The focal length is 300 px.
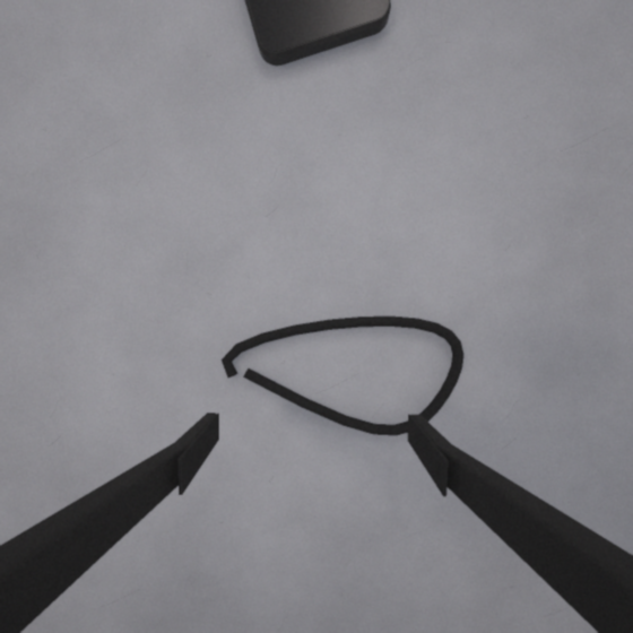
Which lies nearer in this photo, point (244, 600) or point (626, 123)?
point (626, 123)

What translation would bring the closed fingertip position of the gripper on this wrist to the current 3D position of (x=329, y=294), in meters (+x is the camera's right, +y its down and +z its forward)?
(0.009, -0.060, 0.039)

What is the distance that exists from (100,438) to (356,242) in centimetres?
18.9

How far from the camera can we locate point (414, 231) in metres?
0.164

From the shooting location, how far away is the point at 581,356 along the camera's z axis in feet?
0.543

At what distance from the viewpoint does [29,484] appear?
7.05 inches

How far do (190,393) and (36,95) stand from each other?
0.188 m

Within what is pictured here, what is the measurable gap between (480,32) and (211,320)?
0.698 feet

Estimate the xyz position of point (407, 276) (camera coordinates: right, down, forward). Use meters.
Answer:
(0.051, -0.022, 0.166)

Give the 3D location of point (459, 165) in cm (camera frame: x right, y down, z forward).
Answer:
(7.8, -8.2, 16.2)

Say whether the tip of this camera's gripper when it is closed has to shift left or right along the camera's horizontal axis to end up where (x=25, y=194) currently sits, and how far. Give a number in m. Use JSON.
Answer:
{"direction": "left", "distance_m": 0.165}

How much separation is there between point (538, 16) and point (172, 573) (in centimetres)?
37.5

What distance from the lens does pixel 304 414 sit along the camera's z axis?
6.77 inches

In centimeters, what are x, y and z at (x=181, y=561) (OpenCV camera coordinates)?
(-8.1, 14.7, 17.9)

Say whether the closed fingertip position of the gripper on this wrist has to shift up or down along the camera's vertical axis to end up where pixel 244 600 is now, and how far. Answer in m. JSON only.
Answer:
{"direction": "down", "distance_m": 0.124}

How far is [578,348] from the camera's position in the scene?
0.165 metres

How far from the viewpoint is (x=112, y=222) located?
0.554 feet

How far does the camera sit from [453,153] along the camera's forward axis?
0.162 metres

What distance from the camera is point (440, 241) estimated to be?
0.539 feet

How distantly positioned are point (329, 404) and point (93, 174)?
187 millimetres

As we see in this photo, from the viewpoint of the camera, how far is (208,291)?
170 mm

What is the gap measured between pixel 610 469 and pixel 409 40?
262 millimetres

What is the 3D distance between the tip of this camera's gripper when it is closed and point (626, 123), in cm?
22.6
